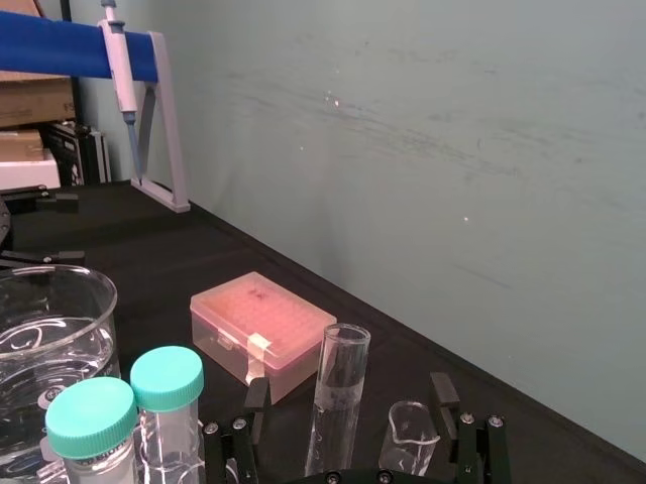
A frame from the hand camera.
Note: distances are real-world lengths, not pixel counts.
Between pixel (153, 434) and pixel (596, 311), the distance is six hundred twenty-one millimetres.
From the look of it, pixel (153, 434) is one hundred ninety-seven millimetres from the camera.
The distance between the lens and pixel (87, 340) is two hundred twenty-six millimetres.
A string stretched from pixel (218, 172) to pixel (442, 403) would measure one thousand ninety-two millimetres.
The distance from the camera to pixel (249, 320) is three hundred fifty-four millimetres.
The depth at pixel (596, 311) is five hundred eighty-four millimetres.
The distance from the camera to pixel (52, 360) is two hundred nine millimetres.
